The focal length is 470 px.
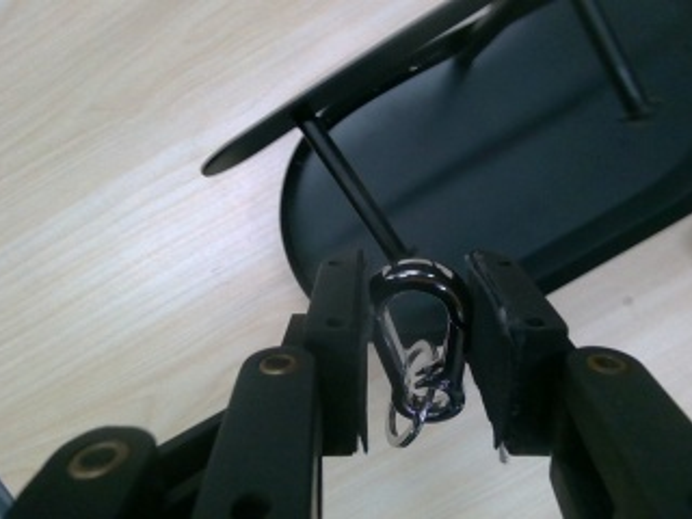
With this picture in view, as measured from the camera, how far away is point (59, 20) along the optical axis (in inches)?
10.90

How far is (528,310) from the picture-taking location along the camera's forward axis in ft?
0.26

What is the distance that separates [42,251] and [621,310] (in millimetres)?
361

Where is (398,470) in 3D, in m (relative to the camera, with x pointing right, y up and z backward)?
(0.035, -0.138, -0.305)

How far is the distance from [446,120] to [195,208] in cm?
16.0

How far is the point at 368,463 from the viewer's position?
305 mm

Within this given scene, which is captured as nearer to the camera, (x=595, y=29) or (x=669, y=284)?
(x=595, y=29)

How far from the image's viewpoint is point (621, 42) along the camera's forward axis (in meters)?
0.27

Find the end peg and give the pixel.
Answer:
(347, 187)

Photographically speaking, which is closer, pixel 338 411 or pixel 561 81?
pixel 338 411

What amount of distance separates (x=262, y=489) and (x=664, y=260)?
0.32 m

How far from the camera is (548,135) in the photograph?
27.7cm

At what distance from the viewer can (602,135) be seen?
0.28 meters

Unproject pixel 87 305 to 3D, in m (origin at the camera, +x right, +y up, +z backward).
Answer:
(-0.158, -0.029, -0.296)

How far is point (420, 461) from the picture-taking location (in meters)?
0.30

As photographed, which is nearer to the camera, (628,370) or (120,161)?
(628,370)

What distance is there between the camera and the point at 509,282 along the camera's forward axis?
9.0 centimetres

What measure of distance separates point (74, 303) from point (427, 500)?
0.26 m

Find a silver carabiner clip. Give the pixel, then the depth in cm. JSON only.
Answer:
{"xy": [416, 325], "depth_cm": 28.0}
